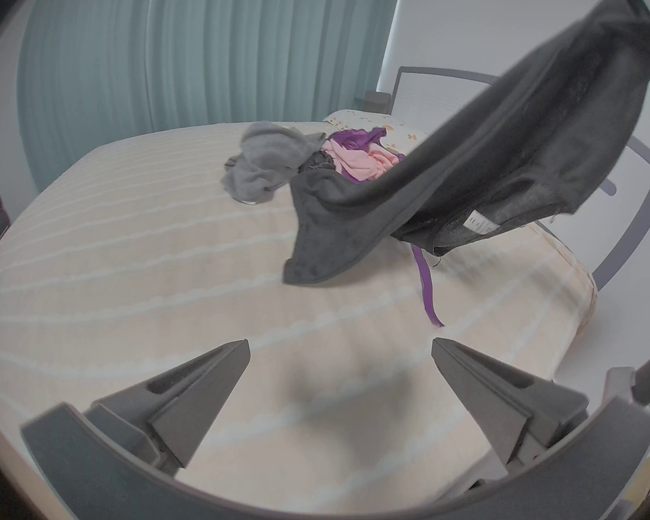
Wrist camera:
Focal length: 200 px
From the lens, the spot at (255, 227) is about 31.5 centimetres away.
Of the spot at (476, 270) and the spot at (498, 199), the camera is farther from the spot at (476, 270).
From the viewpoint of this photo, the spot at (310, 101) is 121.4 centimetres away.
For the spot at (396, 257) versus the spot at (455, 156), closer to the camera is the spot at (455, 156).
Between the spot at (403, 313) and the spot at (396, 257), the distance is 9.9 centimetres.
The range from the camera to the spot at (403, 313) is 23.0 centimetres.
